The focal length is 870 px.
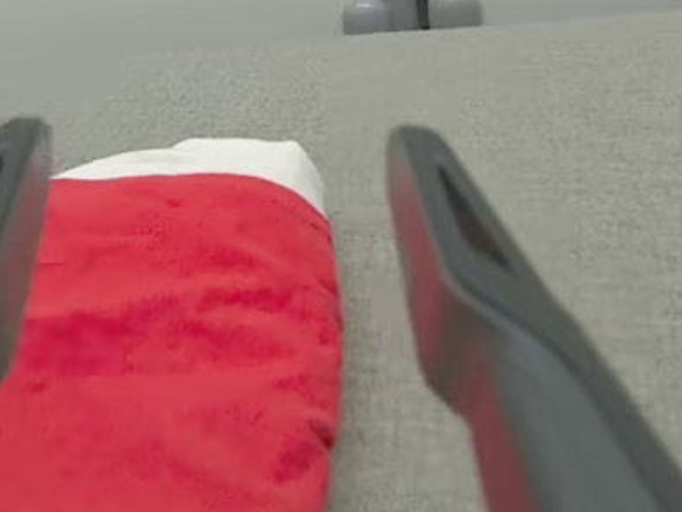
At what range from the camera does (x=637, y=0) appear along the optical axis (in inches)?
25.37

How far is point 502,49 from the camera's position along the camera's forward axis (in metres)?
0.368

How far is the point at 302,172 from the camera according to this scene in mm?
254

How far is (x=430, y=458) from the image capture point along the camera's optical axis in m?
0.219

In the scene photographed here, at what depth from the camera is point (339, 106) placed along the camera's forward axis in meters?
0.344

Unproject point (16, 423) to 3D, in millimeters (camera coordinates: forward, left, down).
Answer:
(199, 76, 39)

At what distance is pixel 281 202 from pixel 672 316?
0.349 feet

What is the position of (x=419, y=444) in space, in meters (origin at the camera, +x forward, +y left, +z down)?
(0.221, -0.018, 0.044)

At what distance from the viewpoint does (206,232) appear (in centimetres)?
22.6

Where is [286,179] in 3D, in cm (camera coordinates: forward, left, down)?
(24.7, 1.6, -2.2)

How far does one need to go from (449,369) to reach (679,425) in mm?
148

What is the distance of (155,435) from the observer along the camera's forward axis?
195 mm

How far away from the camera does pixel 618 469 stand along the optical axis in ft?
0.227

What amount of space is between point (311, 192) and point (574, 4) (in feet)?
1.560

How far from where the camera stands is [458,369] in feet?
0.282
